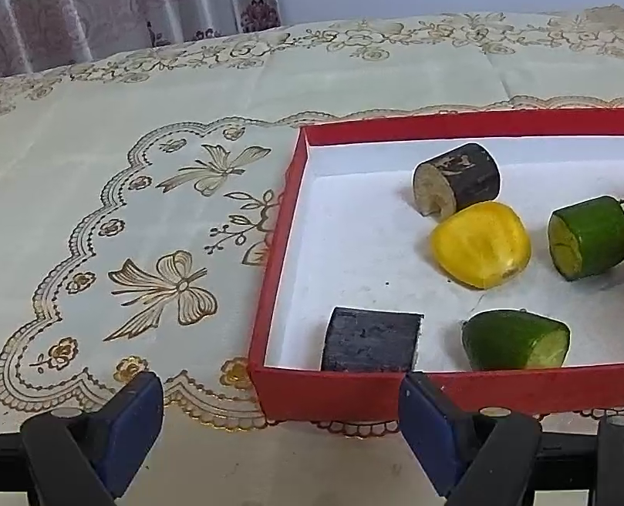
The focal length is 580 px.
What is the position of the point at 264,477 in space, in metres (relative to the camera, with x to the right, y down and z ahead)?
(-0.017, 0.084, 0.205)

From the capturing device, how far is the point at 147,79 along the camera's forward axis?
55.4cm

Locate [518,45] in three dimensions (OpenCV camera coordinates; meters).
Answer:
(0.202, -0.200, 0.510)

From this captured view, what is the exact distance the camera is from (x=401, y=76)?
1.550ft

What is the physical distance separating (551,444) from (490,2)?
4.065 feet

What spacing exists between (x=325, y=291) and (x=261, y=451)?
0.296ft

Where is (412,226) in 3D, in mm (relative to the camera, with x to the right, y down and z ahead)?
(54, -14, 306)

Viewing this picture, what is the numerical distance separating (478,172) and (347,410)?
0.470 ft

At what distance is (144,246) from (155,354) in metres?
0.091

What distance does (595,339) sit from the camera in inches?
9.07

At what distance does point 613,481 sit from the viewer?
7.2 cm

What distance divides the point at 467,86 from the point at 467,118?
0.415ft

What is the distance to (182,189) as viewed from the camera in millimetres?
374

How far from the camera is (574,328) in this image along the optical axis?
23.7 cm

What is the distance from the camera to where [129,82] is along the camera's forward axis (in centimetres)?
55.5

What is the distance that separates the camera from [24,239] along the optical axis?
0.354 m

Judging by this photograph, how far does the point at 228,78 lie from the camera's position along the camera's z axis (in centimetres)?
51.8

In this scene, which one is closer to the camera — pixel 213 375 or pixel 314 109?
pixel 213 375

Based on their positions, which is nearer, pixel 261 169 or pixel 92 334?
pixel 92 334

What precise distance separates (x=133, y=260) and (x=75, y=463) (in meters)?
0.253

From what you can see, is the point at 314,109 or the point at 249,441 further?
the point at 314,109

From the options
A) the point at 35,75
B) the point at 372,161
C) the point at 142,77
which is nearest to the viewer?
the point at 372,161

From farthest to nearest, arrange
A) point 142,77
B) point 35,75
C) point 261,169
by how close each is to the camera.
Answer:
point 35,75 → point 142,77 → point 261,169
